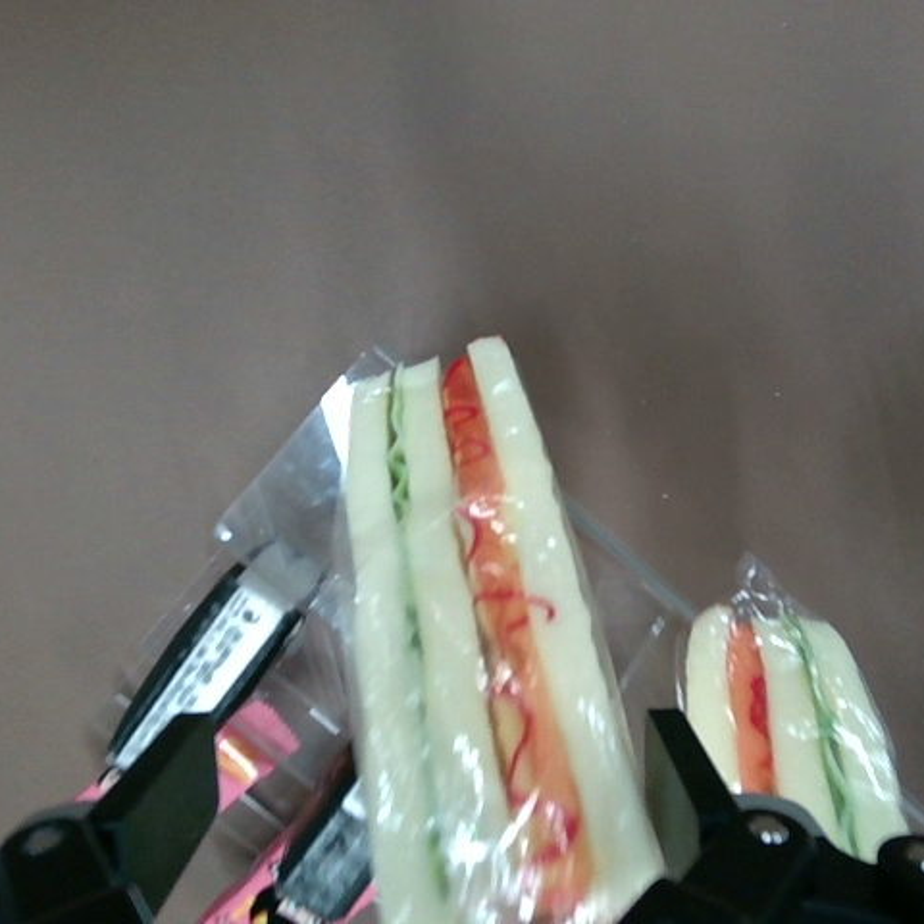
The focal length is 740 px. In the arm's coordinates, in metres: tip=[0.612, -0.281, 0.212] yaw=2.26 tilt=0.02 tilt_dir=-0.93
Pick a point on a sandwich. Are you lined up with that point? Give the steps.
Sandwich: pixel (484, 665)
Where the gripper would land: (437, 717)
Gap right in the image ≈ 0.009 m
Gap up in the image ≈ 0.013 m
Image right, in the arm's axes = (cos(yaw), sin(yaw)) = (cos(2.26), sin(2.26)) = (-0.636, 0.772)
Image up, in the arm's axes = (-sin(yaw), cos(yaw)) = (-0.772, -0.636)
Move = gap right × image right + gap up × image up = 0.009 × (-0.636, 0.772) + 0.013 × (-0.772, -0.636) = (-0.016, -0.001) m
New position = tip + move = (0.612, -0.281) + (-0.016, -0.001) = (0.596, -0.282) m
Distance to move = √((-0.016)² + (-0.001)²) = 0.016 m
Lined up (within 0.02 m)? 0.016 < 0.02, so yes
